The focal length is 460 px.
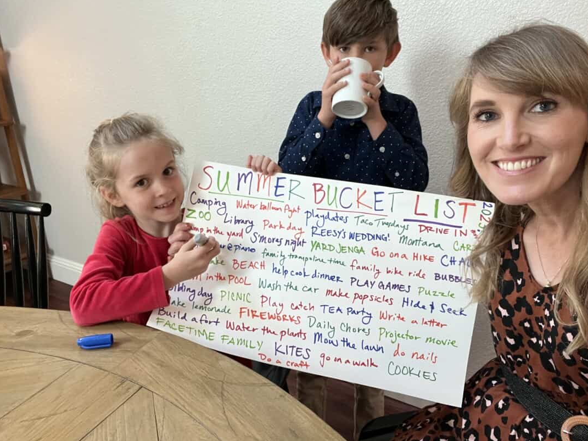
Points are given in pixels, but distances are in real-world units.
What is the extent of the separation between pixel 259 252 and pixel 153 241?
12.8 inches

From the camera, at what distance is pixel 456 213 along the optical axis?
0.96 metres

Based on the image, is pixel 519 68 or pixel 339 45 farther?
pixel 339 45

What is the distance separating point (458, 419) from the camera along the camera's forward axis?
957 mm

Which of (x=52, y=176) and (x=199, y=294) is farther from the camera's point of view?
(x=52, y=176)

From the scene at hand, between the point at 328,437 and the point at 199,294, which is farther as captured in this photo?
the point at 199,294

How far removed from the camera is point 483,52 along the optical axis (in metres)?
0.78

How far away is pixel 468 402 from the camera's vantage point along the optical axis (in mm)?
962

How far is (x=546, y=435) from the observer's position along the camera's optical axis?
0.82m

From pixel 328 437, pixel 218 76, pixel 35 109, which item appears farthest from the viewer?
pixel 35 109

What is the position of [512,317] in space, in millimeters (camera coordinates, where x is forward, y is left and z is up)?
(888, -412, -182)

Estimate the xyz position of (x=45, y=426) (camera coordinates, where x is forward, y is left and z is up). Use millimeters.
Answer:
(696, 377, -312)

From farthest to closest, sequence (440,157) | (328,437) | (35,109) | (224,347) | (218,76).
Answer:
(35,109) > (218,76) > (440,157) > (224,347) > (328,437)

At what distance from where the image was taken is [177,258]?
100 centimetres

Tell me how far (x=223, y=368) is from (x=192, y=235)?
33cm

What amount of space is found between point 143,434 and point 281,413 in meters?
0.21

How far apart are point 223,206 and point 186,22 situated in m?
1.00

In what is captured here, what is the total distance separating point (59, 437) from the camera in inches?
26.7

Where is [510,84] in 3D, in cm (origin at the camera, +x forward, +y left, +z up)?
(73, -34, 21)

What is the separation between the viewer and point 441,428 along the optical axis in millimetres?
962

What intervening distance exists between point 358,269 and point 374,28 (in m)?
0.57

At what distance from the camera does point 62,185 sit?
7.98 ft

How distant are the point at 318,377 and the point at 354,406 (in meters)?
0.21
